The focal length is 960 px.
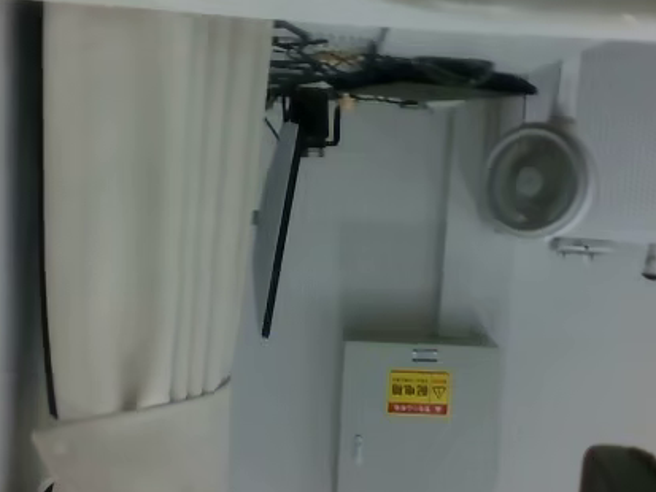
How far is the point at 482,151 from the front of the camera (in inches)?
133.16

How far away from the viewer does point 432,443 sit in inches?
139.93

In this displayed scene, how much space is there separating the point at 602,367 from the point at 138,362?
9.425 ft

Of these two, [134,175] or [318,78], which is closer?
[134,175]

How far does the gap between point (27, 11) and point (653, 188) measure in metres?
2.580

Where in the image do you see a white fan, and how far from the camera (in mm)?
(531, 180), 2819 mm

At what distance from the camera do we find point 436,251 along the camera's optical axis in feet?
11.285

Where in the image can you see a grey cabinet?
(418, 440)

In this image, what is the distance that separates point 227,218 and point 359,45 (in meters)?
0.705

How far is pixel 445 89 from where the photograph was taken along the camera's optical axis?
76.17 inches

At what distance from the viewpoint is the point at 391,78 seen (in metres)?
1.868

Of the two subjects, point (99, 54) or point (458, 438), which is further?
point (458, 438)

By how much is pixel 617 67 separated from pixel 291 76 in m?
1.405

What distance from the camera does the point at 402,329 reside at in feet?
11.500

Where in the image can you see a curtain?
[132,340]

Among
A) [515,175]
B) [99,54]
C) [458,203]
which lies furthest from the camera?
[458,203]

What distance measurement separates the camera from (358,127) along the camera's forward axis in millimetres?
3385

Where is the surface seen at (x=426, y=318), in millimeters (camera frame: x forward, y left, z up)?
(3490, -355, -261)

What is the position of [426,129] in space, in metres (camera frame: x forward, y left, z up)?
(3.356, -0.341, 0.405)

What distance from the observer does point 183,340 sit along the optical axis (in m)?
0.835
